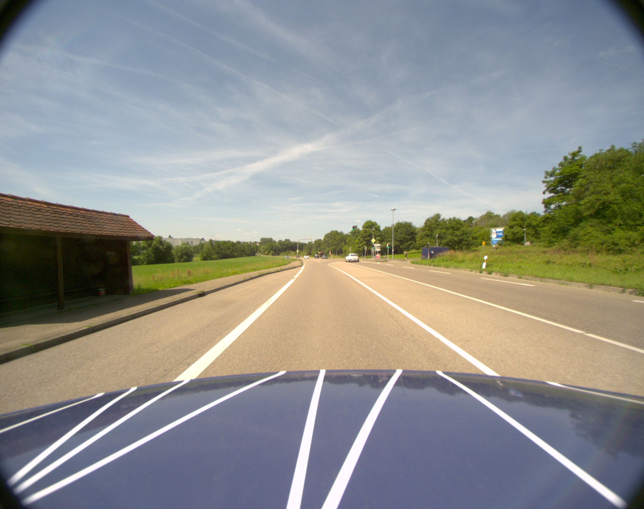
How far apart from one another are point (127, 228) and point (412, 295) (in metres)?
11.0

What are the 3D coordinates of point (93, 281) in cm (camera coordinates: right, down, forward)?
(-892, 94, 878)

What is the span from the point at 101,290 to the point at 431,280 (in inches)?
600

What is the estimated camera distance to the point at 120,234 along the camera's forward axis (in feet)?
25.3

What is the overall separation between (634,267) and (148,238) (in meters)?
20.4

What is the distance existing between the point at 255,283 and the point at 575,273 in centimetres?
1671

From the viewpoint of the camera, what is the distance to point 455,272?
17389 millimetres

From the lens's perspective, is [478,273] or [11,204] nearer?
[11,204]

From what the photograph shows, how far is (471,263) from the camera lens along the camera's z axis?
20.3 meters

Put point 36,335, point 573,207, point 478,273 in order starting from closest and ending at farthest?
point 36,335 < point 478,273 < point 573,207

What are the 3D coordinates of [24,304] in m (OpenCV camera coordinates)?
(-8.95, 1.43, 6.78)

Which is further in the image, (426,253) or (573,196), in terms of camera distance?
(426,253)

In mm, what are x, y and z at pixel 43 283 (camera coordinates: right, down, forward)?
(-9167, 873, 7421)

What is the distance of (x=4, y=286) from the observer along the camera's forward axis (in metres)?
6.51

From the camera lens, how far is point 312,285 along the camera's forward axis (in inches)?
483

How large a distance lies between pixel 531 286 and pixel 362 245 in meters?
66.4

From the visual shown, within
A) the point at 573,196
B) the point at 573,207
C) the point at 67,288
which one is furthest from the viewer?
the point at 573,207

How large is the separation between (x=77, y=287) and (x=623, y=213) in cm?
3332

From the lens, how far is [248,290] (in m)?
11.3

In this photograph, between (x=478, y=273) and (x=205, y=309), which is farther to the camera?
(x=478, y=273)

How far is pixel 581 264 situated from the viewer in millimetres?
11742

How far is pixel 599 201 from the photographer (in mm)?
18986

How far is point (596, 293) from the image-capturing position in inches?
312
